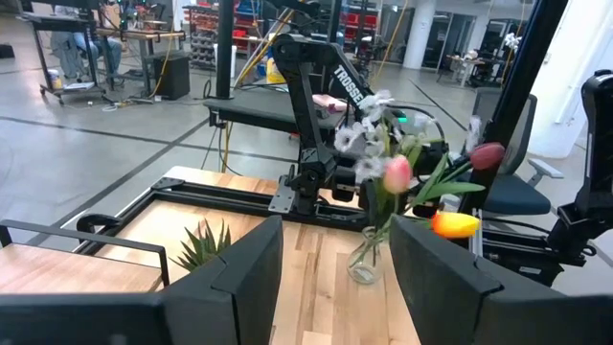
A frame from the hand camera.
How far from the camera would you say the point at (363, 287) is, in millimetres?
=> The depth is 609 millimetres.
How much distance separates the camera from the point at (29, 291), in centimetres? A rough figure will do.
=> It's roughly 36 centimetres from the lens.
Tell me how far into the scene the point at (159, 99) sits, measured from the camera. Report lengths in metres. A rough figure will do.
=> Its depth is about 4.24 metres.
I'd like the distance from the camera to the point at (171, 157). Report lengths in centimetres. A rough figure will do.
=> The point at (171, 157) sits about 279 centimetres away.
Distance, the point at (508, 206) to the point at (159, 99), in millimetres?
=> approx 4221 millimetres
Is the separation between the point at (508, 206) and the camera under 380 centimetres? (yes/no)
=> yes
